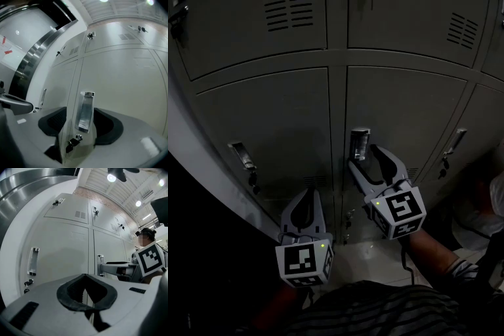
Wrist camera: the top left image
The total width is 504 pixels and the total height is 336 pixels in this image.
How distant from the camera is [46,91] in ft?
0.825

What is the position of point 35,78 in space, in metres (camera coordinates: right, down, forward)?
(-0.357, -0.041, 0.266)

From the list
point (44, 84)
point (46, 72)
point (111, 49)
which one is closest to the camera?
point (111, 49)

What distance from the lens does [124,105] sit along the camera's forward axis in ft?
0.278

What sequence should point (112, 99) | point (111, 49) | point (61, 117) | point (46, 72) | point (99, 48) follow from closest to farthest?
point (61, 117)
point (112, 99)
point (111, 49)
point (99, 48)
point (46, 72)

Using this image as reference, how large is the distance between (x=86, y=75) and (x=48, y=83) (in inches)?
10.54

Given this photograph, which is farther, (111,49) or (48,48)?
(48,48)

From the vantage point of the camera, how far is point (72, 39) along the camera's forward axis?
0.396 meters

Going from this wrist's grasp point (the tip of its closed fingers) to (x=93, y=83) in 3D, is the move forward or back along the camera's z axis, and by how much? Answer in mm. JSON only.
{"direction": "forward", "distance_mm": 30}

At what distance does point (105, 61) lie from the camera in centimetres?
14.2

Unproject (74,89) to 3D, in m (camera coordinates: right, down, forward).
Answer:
(-0.032, 0.018, 0.161)

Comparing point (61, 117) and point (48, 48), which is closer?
point (61, 117)

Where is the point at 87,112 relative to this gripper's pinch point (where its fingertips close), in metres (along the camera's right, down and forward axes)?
(0.022, 0.022, 0.009)

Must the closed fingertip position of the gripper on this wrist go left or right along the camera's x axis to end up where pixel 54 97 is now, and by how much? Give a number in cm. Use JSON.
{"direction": "left", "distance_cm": 11.8}

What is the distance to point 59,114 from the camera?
6.6 cm

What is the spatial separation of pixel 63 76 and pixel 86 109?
175 mm

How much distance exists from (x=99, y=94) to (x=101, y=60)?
0.110 meters

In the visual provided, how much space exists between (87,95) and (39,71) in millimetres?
408

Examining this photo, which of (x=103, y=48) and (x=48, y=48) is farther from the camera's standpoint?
(x=48, y=48)

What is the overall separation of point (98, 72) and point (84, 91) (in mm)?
67

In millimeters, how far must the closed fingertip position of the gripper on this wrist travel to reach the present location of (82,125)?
58

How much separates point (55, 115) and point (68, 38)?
0.907 metres

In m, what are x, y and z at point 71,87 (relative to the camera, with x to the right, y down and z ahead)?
(-0.046, 0.011, 0.172)

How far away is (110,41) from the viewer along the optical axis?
0.161m

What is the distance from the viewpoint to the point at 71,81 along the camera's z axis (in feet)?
0.590

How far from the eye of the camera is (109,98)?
0.104 m

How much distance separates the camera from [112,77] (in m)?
0.116
